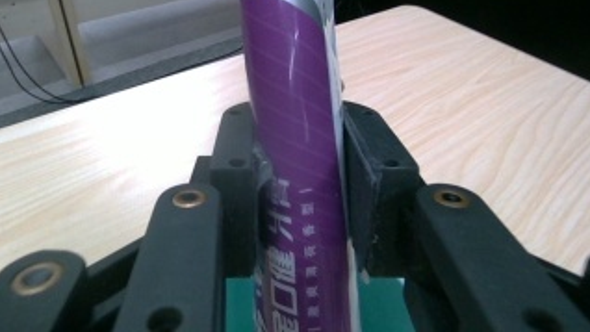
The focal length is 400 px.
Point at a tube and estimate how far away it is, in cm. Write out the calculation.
Location: (288, 99)
Edges: (252, 111), (339, 107)
Apparent size = sqrt((339 - 252)**2 + (111 - 107)**2) = 87 px
Real size ~ 1.9 cm
Depth = focal length * real size / apparent size = 400 * 1.9 / 87 = 8.7 cm
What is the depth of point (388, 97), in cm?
38.1
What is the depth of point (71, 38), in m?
1.348
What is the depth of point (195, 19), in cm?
181.3
